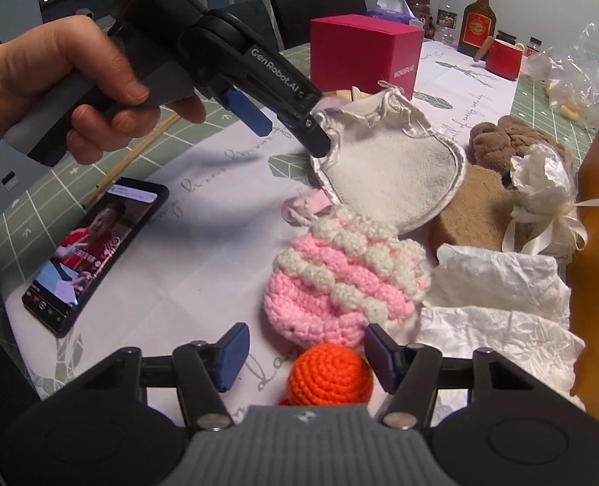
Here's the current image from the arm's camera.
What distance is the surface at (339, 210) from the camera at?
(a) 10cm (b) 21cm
(b)

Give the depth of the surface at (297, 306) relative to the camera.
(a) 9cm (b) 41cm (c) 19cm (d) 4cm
(c)

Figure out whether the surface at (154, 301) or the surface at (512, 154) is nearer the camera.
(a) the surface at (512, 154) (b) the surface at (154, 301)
(b)

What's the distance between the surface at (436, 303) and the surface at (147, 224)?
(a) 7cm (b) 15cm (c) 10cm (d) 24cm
(d)

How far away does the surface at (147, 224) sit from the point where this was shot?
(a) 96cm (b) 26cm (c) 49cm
(b)

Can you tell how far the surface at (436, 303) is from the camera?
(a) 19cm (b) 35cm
(a)

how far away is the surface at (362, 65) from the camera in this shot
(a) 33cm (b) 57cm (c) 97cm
(a)

